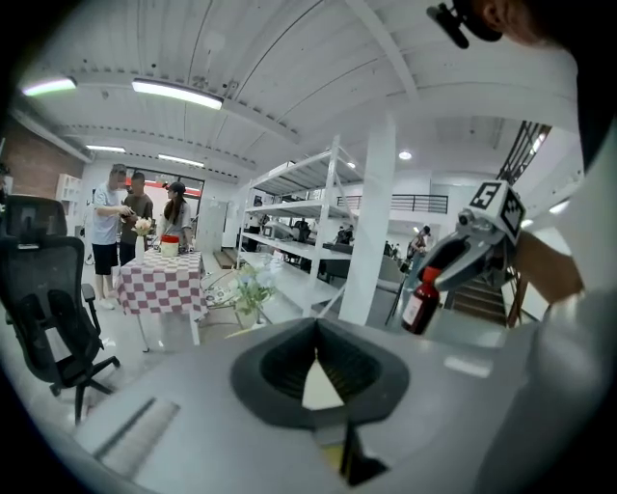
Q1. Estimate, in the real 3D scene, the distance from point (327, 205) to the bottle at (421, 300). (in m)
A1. 0.965 metres

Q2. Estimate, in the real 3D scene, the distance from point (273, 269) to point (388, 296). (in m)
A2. 2.109 metres

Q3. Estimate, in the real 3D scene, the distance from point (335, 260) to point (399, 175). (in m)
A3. 7.157 metres

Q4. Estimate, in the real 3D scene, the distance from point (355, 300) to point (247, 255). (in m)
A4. 1.947 metres

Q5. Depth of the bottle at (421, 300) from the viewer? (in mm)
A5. 159 millimetres

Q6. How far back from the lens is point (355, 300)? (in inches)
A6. 51.8 inches

